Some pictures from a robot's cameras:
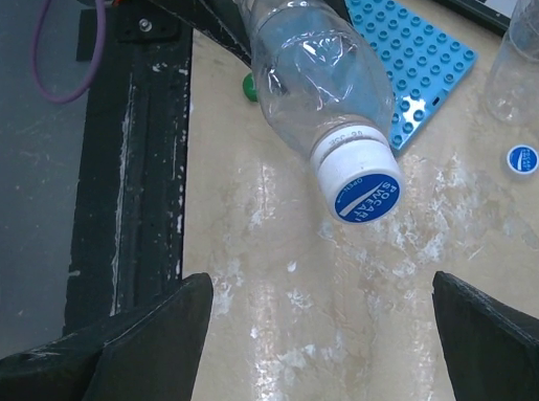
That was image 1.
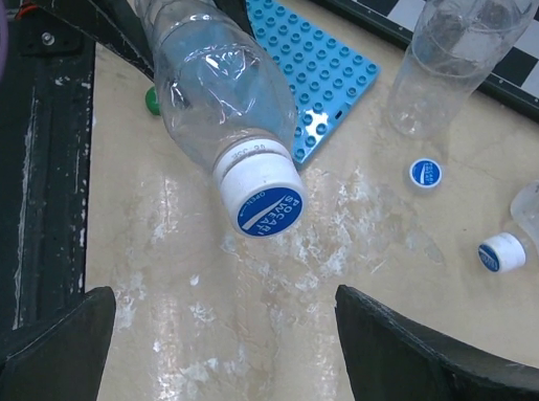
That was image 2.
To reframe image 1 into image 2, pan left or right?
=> Right.
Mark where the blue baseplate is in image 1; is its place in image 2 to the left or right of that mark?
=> Left.
